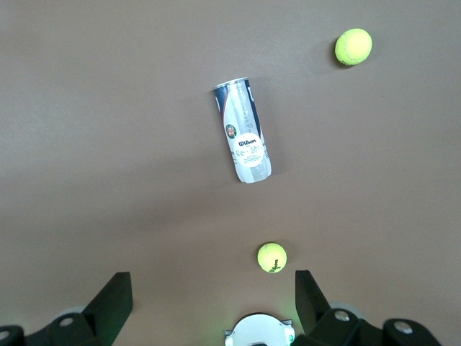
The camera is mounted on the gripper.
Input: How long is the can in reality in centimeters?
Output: about 20.6 centimetres
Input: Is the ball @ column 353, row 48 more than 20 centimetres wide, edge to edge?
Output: nope
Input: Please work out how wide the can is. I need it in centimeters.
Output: about 7.1 centimetres
